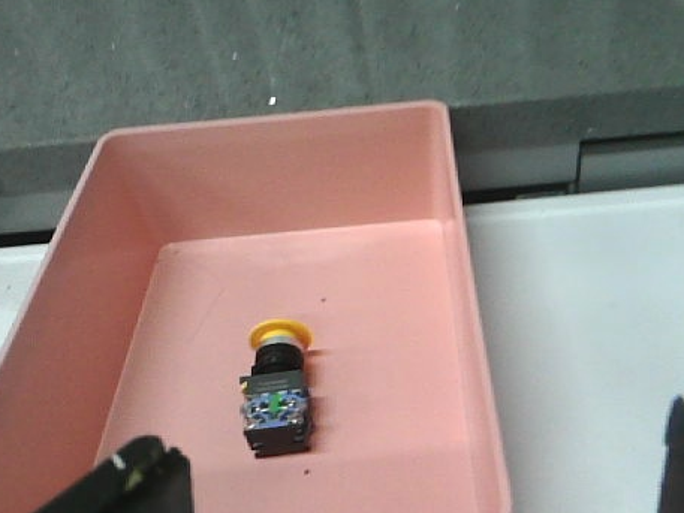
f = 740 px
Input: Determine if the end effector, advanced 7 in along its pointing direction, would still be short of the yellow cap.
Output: yes
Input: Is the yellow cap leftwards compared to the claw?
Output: yes
